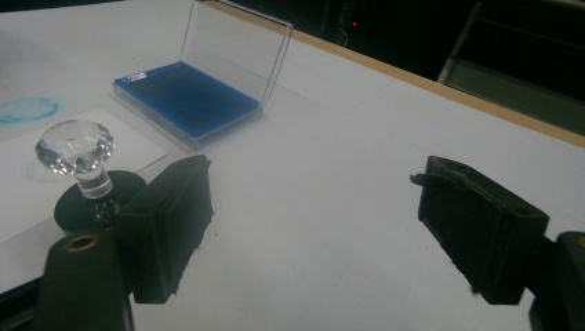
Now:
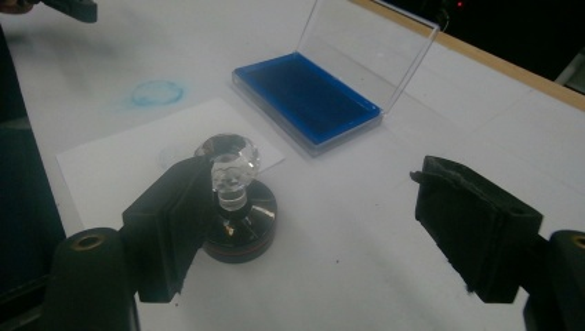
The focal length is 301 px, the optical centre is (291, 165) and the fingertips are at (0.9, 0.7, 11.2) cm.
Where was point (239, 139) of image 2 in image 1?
[87, 126]
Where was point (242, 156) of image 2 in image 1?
[90, 137]
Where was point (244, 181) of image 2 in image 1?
[102, 166]
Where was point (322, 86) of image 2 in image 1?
[203, 87]
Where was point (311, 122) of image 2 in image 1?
[190, 119]
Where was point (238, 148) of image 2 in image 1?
[84, 132]
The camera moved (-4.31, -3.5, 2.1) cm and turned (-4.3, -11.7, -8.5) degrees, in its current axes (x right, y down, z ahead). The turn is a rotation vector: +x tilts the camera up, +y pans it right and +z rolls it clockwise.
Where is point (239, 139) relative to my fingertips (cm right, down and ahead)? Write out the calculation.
Same point in image 1: (87, 126)
Lens distortion: small
Without the rotation = (87, 126) rotated by (4.3, 11.7, 8.5) degrees = (173, 85)
Parallax in x = 173 - 239 = -66 px
Pixels from centre = 173 - 291 = -118 px
Depth = (focal length * move right - pixels from centre * move ahead) / parallax = (301 * (-4.31) - (-118) * 2.1) / (-66) = (-1297.31 - (-247.8)) / (-66) = -1049.51 / (-66) = 15.9 cm
Right of the camera = (x - centre x) * depth / focal length = (239 - 291) * 15.9 / 301 = -2.7 cm
Down from the camera = (y - centre y) * depth / focal length = (139 - 165) * 15.9 / 301 = -1.4 cm
Offset = (right, down, depth) - fingertips = (-2.7, -1.4, 15.9) - (0.9, 0.7, 11.2) = (-3.6, -2.1, 4.7) cm
Between the fingers? no
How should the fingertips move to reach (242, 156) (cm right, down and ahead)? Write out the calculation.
Same point in image 1: (90, 137)
Lens distortion: small
Without the rotation = (90, 137) rotated by (4.3, 11.7, 8.5) degrees = (174, 95)
Parallax in x = 174 - 242 = -68 px
Pixels from centre = 174 - 291 = -117 px
Depth = (focal length * move right - pixels from centre * move ahead) / parallax = (301 * (-4.31) - (-117) * 2.1) / (-68) = (-1297.31 - (-245.7)) / (-68) = -1051.61 / (-68) = 15.5 cm
Right of the camera = (x - centre x) * depth / focal length = (242 - 291) * 15.5 / 301 = -2.5 cm
Down from the camera = (y - centre y) * depth / focal length = (156 - 165) * 15.5 / 301 = -0.5 cm
Offset = (right, down, depth) - fingertips = (-2.5, -0.5, 15.5) - (0.9, 0.7, 11.2) = (-3.4, -1.2, 4.3) cm
Between the fingers? no
